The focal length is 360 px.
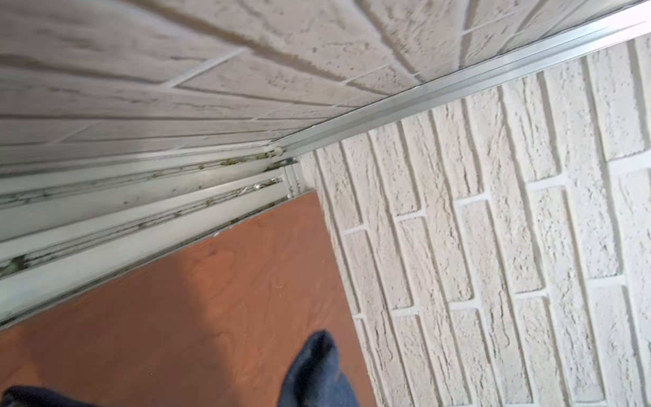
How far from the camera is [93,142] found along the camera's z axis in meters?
0.236

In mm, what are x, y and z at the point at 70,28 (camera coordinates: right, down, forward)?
(-74, -47, 102)

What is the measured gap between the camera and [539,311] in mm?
548

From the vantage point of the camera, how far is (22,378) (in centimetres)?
17.6

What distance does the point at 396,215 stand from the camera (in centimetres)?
58.5

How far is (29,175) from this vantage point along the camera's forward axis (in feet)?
0.815

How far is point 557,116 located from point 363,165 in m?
0.268

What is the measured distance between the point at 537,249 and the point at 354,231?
0.270 m

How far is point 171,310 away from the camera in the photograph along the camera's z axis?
0.275 meters

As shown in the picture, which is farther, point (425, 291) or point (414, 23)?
point (425, 291)

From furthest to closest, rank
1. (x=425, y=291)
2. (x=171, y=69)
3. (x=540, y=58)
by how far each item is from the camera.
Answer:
1. (x=425, y=291)
2. (x=540, y=58)
3. (x=171, y=69)

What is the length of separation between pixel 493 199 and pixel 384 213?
6.30 inches

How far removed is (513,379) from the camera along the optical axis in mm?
577

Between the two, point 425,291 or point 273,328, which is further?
point 425,291

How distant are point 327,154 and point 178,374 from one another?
15.89 inches

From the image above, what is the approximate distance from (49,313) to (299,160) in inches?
17.78

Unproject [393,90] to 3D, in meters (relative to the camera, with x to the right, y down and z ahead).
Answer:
(0.086, -0.135, 0.473)

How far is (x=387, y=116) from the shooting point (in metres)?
0.534

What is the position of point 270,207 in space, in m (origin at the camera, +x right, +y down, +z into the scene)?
(-0.074, 0.006, 0.468)

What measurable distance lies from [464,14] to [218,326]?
293 millimetres

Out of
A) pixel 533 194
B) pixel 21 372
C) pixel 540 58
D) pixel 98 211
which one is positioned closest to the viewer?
pixel 21 372

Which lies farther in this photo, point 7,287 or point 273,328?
point 273,328

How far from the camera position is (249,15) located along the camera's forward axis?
0.129 m
